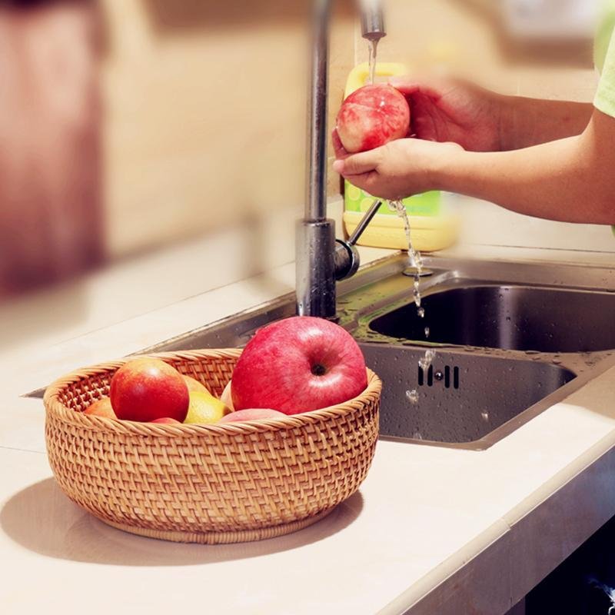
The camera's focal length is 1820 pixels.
(1) Can you tell if the red apple at (298, 367) is more than 0.77 m away from the camera?
Solution: yes
(2) Is the separation between the yellow plastic bottle at (417, 205) and the camera under 3.4 m?
Solution: yes
(3) Give me the depth of the wicker basket at (206, 460). A rough figure will do. Tell me briefly.
Solution: Looks like 1.2 m.
(4) Which lies at the greater depth: the yellow fruit at (204, 409) or point (481, 142)? Answer in a sentence.
Solution: I'd go with point (481, 142).
(5) Camera distance of the basket rim at (193, 429)? A rough figure will do. Tell me briefly.
Solution: Approximately 1.2 m.
(6) How much is the distance from point (481, 142) to the yellow fruit at (204, 409)? A rough figure will do. Tell me briefly.
Solution: Somewhere around 0.7 m.
(7) What depth does the camera see point (494, 104) at? A rough figure will do. Tell me briefly.
Solution: Depth: 2.0 m.
(8) Point (369, 521) closer than point (137, 292)?
Solution: yes
